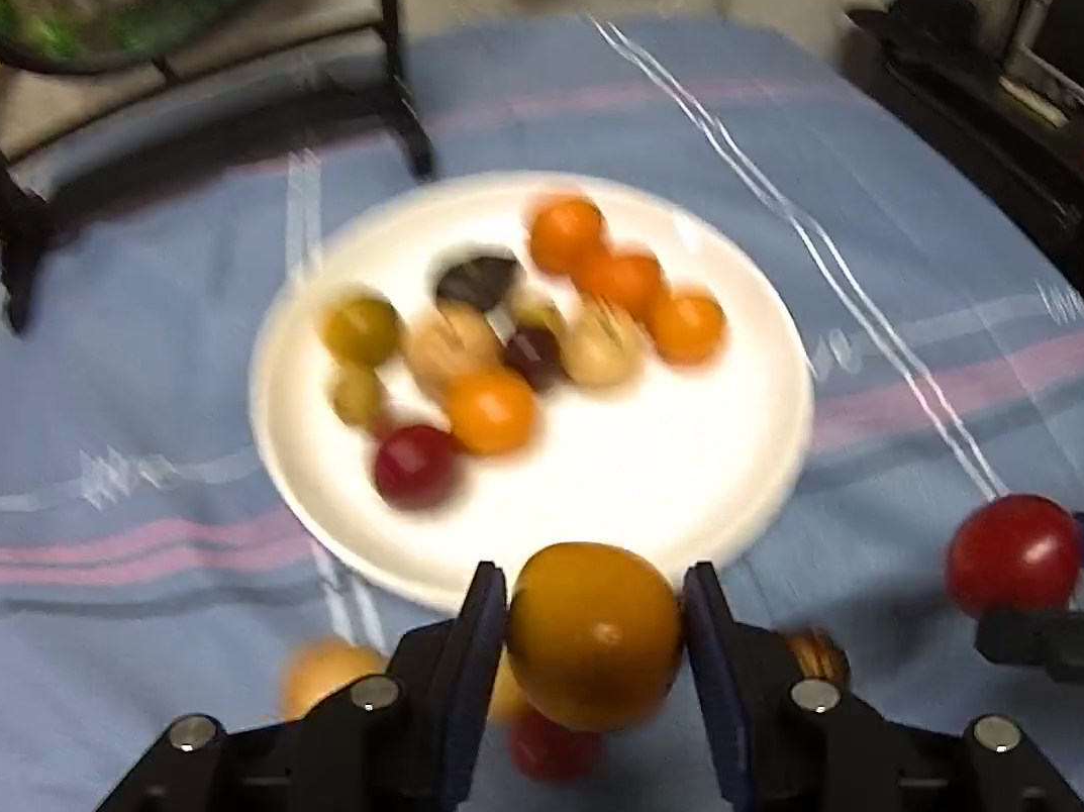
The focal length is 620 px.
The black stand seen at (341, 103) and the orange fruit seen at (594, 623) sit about 443 mm from each other.
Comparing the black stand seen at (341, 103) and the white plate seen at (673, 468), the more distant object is the black stand.
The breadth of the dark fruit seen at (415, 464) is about 32 mm.
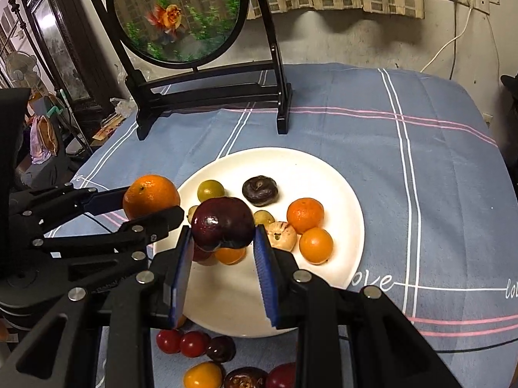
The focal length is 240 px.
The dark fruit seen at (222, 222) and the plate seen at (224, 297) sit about 176 mm from each other.
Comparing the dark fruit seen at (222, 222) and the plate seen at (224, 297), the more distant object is the plate.
